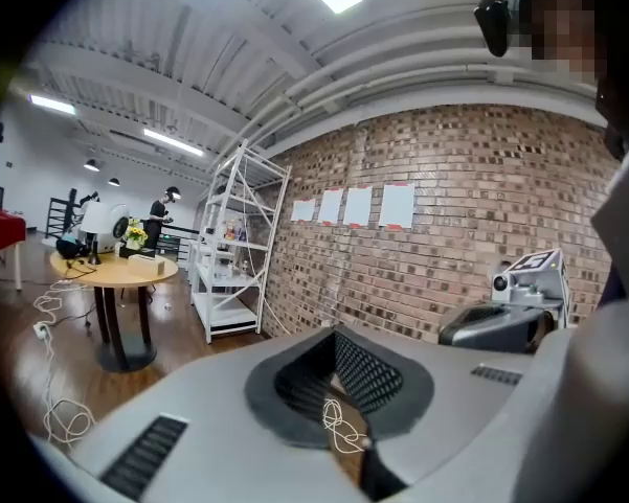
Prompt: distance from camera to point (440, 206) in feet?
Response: 2.4 feet

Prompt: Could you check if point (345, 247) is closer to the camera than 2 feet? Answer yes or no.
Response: no

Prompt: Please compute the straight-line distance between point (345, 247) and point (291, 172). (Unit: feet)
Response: 3.9 feet

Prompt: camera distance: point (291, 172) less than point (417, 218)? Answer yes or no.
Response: no

